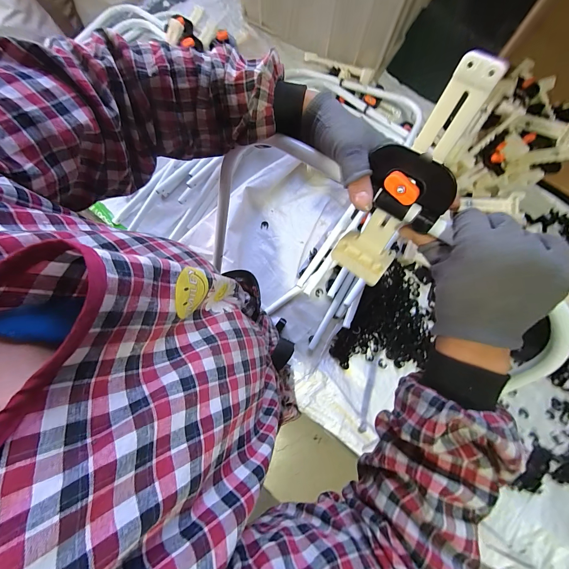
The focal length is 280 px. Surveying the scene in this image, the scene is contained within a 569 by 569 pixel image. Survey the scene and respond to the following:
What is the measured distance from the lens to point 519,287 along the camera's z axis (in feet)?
0.64

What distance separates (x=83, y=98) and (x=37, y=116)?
4.4 centimetres

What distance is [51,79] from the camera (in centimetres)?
20.7

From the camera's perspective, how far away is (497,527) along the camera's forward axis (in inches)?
22.39

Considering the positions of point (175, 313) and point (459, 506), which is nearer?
point (175, 313)

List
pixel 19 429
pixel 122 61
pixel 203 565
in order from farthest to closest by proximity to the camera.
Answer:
pixel 122 61
pixel 203 565
pixel 19 429

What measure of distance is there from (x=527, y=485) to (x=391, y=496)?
2.034 feet

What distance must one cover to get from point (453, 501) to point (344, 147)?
0.979ft

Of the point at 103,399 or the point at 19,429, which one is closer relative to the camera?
the point at 19,429

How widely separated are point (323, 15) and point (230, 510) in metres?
1.14

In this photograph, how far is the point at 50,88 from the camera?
0.670ft

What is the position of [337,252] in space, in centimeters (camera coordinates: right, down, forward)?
(6.0, -3.6, 31.0)

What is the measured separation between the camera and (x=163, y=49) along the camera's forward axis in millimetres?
249

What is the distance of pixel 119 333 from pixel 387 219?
0.26m

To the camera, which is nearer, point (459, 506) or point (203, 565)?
point (203, 565)

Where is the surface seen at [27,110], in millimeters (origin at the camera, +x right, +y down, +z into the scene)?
(-176, -120, 189)

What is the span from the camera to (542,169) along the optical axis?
750 millimetres

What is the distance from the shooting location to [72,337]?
0.12 meters

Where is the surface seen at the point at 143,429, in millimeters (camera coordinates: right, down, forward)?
(-71, 72, 138)

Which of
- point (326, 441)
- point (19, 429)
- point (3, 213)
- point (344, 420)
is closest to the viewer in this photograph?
point (19, 429)

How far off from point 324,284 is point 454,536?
0.50 metres

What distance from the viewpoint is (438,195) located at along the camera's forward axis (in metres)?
0.23

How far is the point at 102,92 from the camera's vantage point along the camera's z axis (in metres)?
0.23
